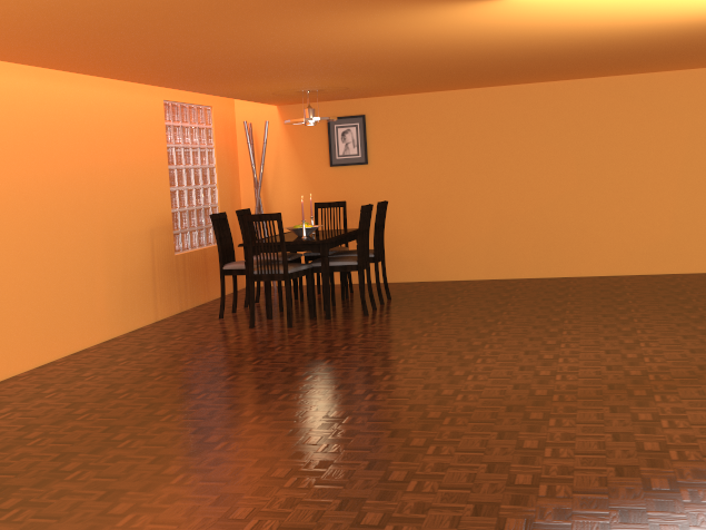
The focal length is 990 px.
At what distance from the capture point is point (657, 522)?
2.87 meters

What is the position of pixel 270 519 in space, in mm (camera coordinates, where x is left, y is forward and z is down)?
(254, 3030, 781)

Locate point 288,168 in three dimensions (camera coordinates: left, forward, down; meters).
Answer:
(0.61, 9.33, -0.91)

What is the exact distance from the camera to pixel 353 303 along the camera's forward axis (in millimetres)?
7916

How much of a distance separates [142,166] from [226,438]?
3.81 m

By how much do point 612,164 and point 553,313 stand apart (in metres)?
2.36

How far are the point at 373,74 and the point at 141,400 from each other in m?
3.13

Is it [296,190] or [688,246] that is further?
[296,190]

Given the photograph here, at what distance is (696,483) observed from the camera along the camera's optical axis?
3193 millimetres

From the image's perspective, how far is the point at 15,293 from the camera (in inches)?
221

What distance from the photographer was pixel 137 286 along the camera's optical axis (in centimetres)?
719

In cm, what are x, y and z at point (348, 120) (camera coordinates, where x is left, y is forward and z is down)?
(4, 914, -133)

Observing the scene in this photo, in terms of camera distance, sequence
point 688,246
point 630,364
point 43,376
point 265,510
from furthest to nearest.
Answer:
point 688,246, point 43,376, point 630,364, point 265,510

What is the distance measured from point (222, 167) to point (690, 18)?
4.84 m

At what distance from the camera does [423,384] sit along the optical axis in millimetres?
4813

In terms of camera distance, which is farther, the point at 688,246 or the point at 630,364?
the point at 688,246

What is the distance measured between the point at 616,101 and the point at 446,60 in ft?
9.17

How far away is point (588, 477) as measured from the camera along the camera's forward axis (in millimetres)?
3304

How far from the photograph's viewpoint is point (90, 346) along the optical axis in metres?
6.48

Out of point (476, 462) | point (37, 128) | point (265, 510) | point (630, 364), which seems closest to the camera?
point (265, 510)

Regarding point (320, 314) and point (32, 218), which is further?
point (320, 314)

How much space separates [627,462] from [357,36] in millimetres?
2498

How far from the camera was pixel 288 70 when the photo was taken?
6267mm
